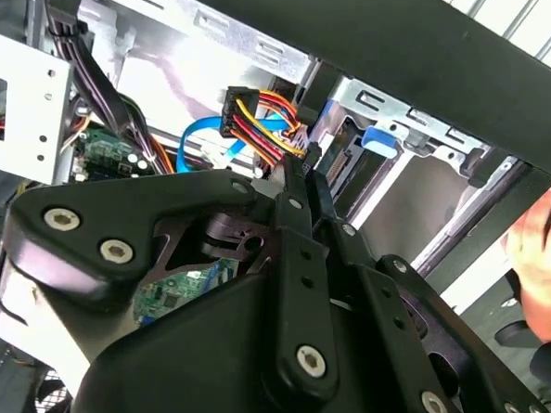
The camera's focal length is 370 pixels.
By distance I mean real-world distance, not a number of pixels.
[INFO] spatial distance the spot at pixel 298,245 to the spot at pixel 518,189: 5 inches
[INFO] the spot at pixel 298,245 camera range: 4 inches
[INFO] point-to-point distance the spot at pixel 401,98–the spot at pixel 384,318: 4 inches
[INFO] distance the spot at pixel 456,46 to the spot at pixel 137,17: 9 inches
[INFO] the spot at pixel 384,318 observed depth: 3 inches
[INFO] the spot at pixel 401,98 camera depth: 6 inches
